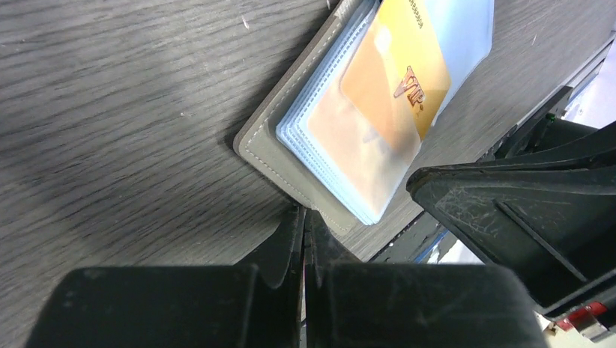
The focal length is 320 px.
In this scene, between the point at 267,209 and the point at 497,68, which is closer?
the point at 267,209

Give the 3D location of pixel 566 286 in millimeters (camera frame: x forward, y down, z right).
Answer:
(143, 50, 116)

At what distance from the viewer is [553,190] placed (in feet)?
0.431

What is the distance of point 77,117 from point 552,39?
0.393 meters

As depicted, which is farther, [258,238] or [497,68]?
[497,68]

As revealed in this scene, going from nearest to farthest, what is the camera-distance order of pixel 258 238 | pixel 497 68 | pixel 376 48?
pixel 376 48 < pixel 258 238 < pixel 497 68

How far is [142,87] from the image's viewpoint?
0.085 meters

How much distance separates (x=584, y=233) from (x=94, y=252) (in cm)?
19.1

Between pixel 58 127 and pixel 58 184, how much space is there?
15 mm

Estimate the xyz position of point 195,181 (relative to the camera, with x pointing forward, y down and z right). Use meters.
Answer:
(0.108, 0.002, -0.038)

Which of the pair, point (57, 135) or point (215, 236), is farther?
point (215, 236)

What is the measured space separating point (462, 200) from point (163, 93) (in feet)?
0.416

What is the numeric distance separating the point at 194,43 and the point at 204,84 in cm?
1.2

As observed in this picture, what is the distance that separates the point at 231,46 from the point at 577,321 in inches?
7.16

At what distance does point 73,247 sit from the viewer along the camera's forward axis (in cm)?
9.0

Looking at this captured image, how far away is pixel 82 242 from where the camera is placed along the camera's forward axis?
3.59 inches

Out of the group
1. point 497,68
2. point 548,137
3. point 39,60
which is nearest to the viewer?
point 39,60

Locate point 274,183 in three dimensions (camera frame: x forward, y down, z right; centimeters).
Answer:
(13.0, 0.4, -1.3)

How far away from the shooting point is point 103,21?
73 millimetres

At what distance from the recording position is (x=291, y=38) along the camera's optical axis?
110mm

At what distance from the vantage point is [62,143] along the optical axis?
7.8cm

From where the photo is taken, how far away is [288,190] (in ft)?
0.434

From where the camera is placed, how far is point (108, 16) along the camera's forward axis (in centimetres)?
7.4
